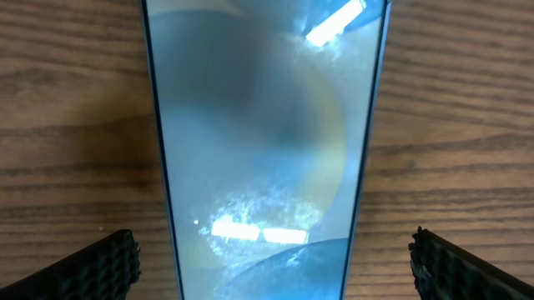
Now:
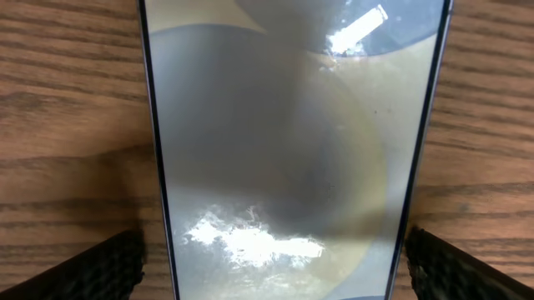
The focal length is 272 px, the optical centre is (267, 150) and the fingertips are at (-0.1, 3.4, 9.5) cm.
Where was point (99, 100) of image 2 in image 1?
[104, 75]
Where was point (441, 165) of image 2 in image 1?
[392, 128]
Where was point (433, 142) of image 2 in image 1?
[384, 108]
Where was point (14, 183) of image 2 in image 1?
[28, 150]
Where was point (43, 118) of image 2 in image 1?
[55, 91]
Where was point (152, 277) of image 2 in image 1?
[152, 233]
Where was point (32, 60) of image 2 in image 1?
[45, 40]
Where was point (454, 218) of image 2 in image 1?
[404, 173]
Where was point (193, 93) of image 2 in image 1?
[185, 69]
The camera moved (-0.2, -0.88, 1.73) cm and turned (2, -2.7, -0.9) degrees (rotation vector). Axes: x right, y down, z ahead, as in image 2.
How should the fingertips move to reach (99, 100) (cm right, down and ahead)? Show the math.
Same point in image 1: (104, 75)
Lens distortion: small
Corrected for the turn = (104, 75) rotated by (-2, 2.7, 0.9) degrees = (123, 85)
Parallax in x = 123 − 99 = 24 px
Pixels from centre = 123 − 267 = -144 px
Depth = (focal length × move right − pixels from centre × move ahead) / parallax = (272 × (-0.2) − (-144) × 1.73) / 24 = (-54.4 − (-249.12)) / 24 = 194.72 / 24 = 8.1 cm
Right of the camera = (x − centre x) × depth / focal length = (99 − 267) × 8.1 / 272 = -5.0 cm
Down from the camera = (y − centre y) × depth / focal length = (100 − 150) × 8.1 / 272 = -1.5 cm
From the fingertips = (right, down, depth) − fingertips = (-5.0, -1.5, 8.1) − (-0.1, 3.4, 9.5) = (-4.9, -4.9, -1.4) cm
Between the fingers? no
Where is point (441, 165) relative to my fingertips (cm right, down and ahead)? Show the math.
Same point in image 1: (392, 128)
Lens distortion: small
Corrected for the turn = (392, 128) rotated by (-2, 2.7, 0.9) degrees = (408, 139)
Parallax in x = 408 − 441 = -33 px
Pixels from centre = 408 − 267 = 141 px
Depth = (focal length × move right − pixels from centre × move ahead) / parallax = (272 × (-0.2) − 141 × 1.73) / (-33) = (-54.4 − 243.93) / (-33) = -298.33 / (-33) = 9.0 cm
Right of the camera = (x − centre x) × depth / focal length = (441 − 267) × 9.0 / 272 = 5.8 cm
Down from the camera = (y − centre y) × depth / focal length = (165 − 150) × 9.0 / 272 = 0.5 cm
From the fingertips = (right, down, depth) − fingertips = (5.8, 0.5, 9.0) − (-0.1, 3.4, 9.5) = (5.9, -2.9, -0.5) cm
Between the fingers? no
